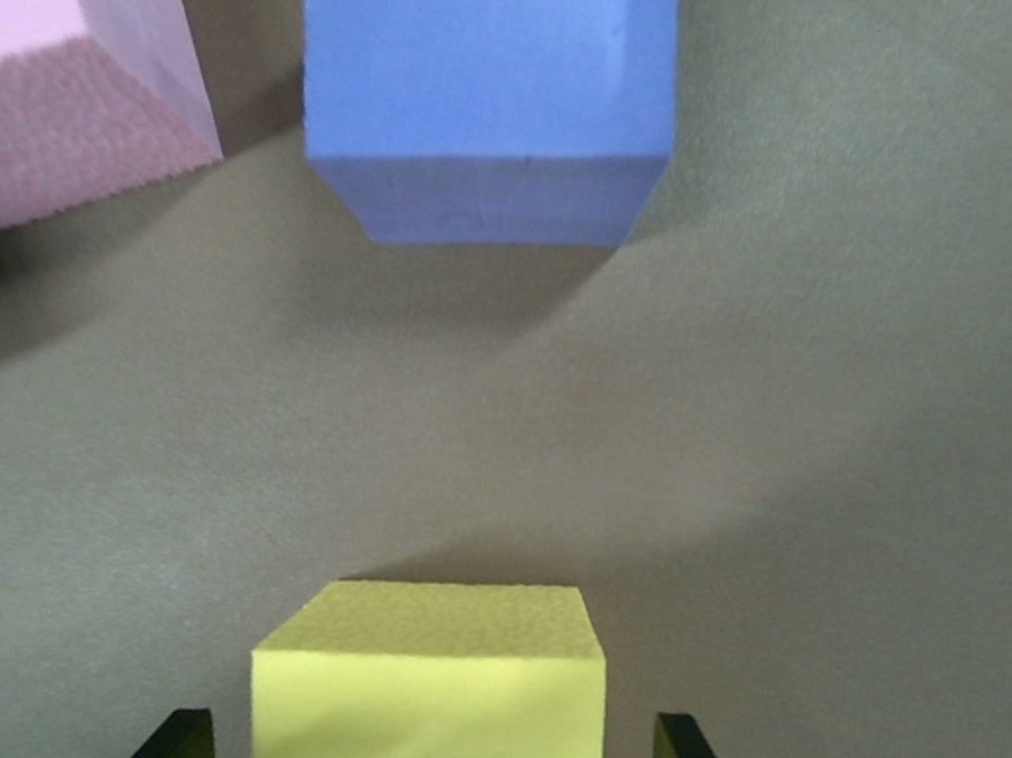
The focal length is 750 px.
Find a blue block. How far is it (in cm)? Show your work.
Pixel: (471, 120)
Opposite edges: (306, 122), (674, 122)
Span in the image = 674 - 306 = 368 px
Real span ≈ 5.9 cm
Depth = focal length × real span / span in the image = 750 × 5.9 / 368 = 12.0 cm
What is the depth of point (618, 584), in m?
0.183
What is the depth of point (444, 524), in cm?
18.4
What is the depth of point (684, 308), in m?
0.178
